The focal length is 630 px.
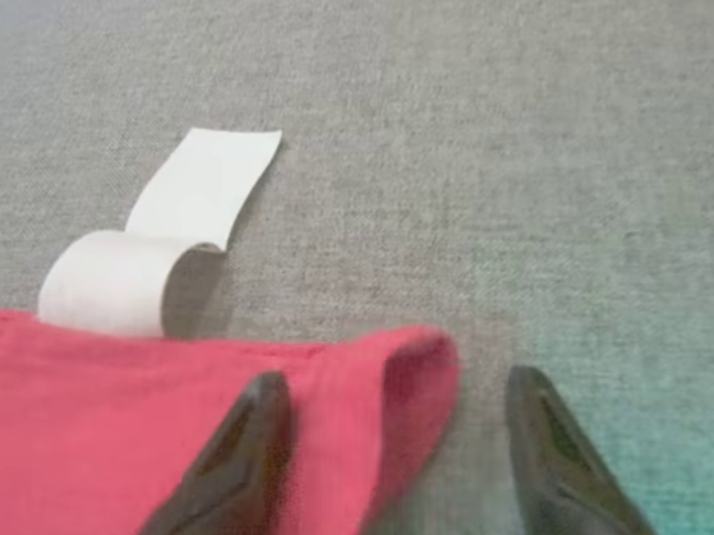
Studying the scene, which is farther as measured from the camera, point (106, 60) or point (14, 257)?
point (106, 60)

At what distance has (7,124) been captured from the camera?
176 millimetres

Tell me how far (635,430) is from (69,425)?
0.094 metres

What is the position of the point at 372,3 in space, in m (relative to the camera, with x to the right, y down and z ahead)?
(0.004, -0.069, 0.174)

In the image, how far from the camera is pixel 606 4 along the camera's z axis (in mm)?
153

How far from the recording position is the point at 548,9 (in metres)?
0.156

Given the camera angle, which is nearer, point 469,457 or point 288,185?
point 469,457

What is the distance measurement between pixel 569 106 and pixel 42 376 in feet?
0.382

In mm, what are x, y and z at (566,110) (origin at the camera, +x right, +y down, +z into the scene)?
(44, -32, 133)

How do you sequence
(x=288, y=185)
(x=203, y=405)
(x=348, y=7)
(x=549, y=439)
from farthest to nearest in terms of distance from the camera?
(x=348, y=7) > (x=288, y=185) > (x=203, y=405) > (x=549, y=439)

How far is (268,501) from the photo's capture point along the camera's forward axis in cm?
8.8

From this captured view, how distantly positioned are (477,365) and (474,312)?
10 millimetres

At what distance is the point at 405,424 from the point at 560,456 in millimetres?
26

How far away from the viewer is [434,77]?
148 mm

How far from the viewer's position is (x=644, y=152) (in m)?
0.122

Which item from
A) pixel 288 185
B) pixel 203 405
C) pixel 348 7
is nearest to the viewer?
pixel 203 405

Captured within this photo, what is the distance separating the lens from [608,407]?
0.309ft

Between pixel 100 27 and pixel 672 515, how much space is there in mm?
198

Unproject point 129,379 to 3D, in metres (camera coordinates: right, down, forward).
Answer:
(-0.040, 0.020, 0.112)

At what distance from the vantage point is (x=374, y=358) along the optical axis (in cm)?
10.0

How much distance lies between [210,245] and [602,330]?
0.249ft

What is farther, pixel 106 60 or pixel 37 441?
pixel 106 60

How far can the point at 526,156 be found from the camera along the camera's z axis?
0.128 meters
